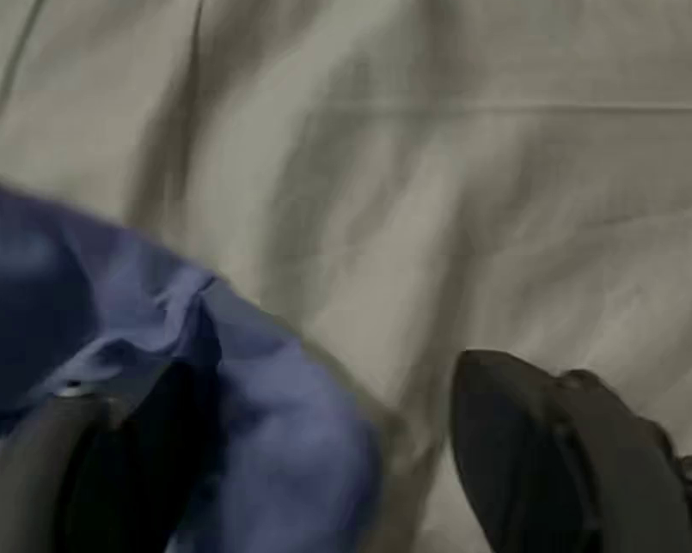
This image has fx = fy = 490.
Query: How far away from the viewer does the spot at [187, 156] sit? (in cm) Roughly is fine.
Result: around 12 cm
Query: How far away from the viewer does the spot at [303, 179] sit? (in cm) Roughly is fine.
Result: around 12 cm
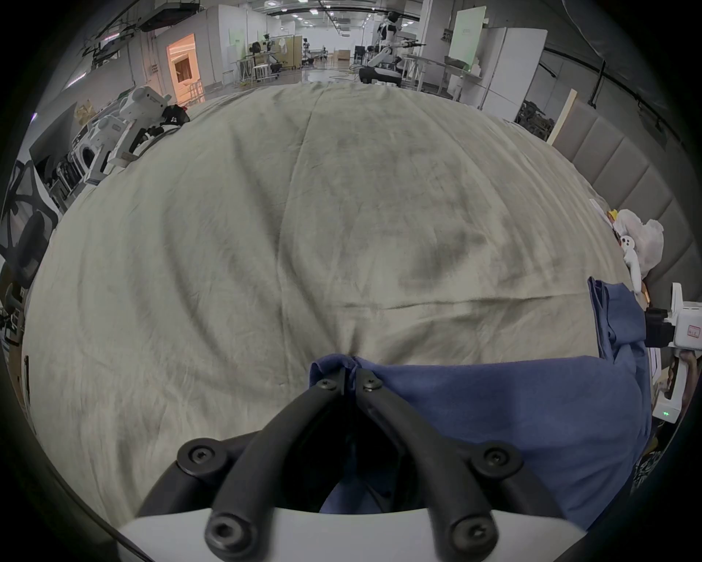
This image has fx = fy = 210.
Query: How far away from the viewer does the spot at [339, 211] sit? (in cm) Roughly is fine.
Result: around 15 cm
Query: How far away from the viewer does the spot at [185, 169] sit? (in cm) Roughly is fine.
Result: around 17 cm
